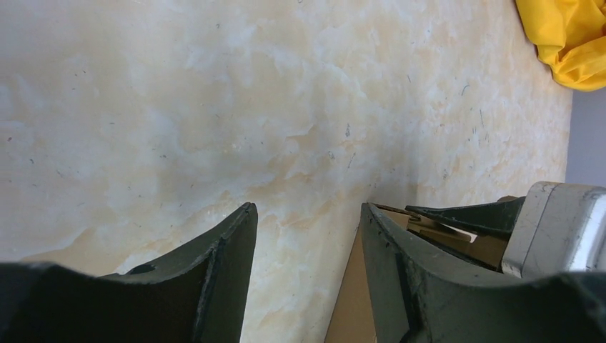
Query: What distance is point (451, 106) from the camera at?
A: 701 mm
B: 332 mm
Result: B
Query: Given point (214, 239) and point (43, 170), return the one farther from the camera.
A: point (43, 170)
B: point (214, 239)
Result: A
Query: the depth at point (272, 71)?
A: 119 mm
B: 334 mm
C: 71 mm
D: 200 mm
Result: D
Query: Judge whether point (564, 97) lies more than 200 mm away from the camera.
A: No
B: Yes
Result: B
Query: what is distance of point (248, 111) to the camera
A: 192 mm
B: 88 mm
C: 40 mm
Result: A
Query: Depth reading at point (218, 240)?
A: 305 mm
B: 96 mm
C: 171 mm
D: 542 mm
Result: B
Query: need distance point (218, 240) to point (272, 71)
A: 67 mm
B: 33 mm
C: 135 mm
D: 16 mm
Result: C
